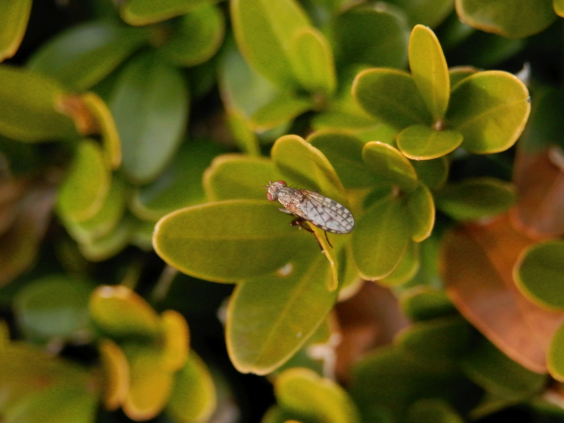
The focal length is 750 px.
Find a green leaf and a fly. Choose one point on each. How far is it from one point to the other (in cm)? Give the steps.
Green leaf: at (227, 239), depth ≈ 6.0 cm
Fly: at (311, 208), depth ≈ 6.4 cm
Offset in the image plane ≈ 0.7 cm
Depth offset = 6.4 - 6.0 = 0.4 cm
Distance = sqrt(offset in the image plane^2 + depth offset^2) = sqrt(0.7^2 + 0.4^2) = 0.8 cm
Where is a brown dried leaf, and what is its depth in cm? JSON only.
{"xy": [366, 324], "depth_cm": 7.8}
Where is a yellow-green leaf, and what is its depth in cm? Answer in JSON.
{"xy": [430, 70], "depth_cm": 5.7}
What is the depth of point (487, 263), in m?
0.069
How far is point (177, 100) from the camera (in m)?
0.077
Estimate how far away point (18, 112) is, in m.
0.076
